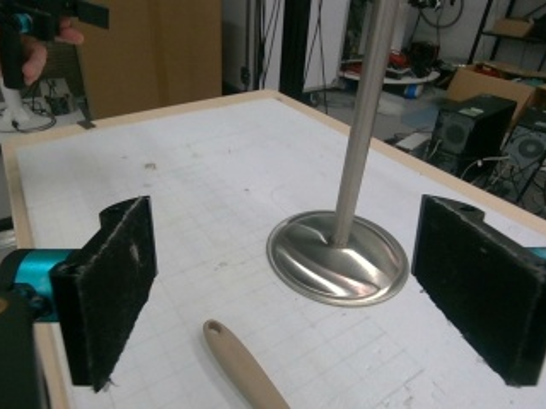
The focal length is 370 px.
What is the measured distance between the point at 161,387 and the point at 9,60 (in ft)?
1.301

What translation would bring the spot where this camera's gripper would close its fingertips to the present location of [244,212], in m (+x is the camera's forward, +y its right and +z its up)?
(0.344, -0.036, -0.003)

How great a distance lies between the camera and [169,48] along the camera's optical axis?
6.200 ft

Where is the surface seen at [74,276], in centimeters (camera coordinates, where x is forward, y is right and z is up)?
(6.2, -3.5, -1.3)

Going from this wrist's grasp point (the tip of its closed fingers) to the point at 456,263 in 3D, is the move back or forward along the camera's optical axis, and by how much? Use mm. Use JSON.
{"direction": "back", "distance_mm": 31}

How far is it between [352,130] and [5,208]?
1655 mm

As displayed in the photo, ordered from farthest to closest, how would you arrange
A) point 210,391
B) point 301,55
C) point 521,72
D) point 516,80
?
point 521,72 → point 516,80 → point 301,55 → point 210,391

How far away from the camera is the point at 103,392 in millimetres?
261

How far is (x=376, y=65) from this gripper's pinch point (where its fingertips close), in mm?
221

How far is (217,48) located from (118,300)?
2.156 meters

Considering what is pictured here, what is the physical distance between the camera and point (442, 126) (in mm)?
1690

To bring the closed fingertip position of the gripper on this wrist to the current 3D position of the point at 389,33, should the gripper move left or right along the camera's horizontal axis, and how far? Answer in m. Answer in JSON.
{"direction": "right", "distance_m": 0.084}

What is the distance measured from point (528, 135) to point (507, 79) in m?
1.192

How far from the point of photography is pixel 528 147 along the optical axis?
157.6 centimetres

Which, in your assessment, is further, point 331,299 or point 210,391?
point 331,299

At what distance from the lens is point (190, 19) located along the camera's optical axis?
1.875 meters

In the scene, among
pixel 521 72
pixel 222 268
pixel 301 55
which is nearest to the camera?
pixel 222 268

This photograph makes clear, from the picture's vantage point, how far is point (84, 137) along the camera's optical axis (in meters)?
0.614

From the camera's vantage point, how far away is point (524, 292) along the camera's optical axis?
2.51 inches

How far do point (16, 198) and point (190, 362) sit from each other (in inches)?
13.60

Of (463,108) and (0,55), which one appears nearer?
(0,55)

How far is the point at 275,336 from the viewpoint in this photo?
31.2cm

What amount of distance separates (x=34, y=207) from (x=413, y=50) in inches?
127.12

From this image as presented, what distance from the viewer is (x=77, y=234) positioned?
404mm

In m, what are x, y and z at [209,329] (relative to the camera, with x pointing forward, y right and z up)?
(0.294, -0.052, -0.101)

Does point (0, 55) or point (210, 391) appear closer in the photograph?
point (210, 391)

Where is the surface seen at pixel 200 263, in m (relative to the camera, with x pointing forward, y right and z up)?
(0.378, -0.075, -0.061)
